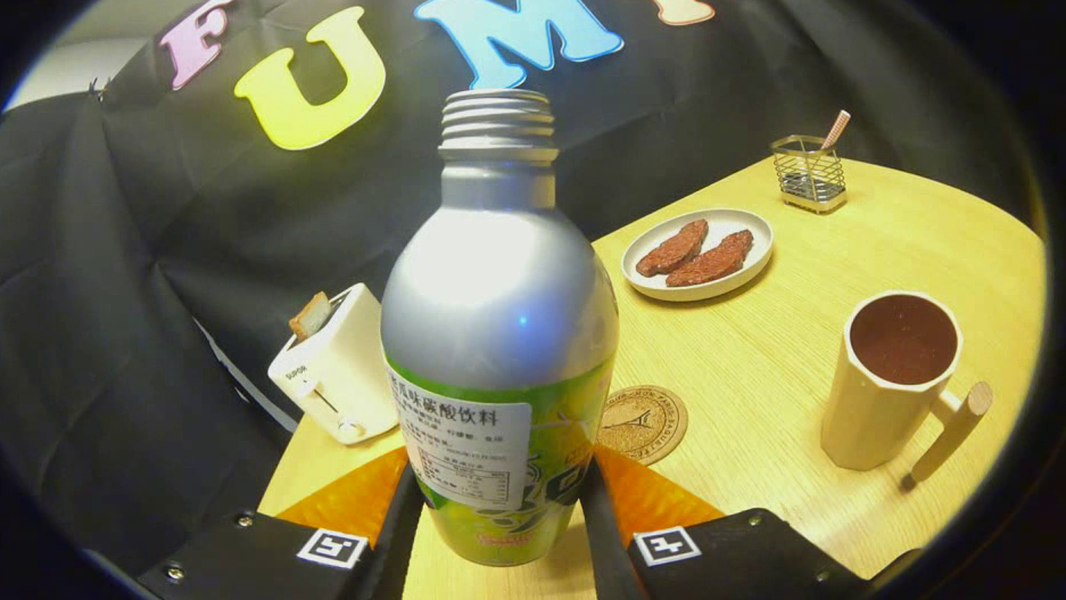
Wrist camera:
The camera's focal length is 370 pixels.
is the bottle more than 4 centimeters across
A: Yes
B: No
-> A
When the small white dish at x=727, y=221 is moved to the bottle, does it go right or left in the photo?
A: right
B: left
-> B
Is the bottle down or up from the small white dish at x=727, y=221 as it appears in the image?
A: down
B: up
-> A
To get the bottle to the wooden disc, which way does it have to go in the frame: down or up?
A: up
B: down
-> B
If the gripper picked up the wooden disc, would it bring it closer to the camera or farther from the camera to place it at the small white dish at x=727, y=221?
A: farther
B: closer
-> A
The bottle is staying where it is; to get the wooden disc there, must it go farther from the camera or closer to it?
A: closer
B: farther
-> A
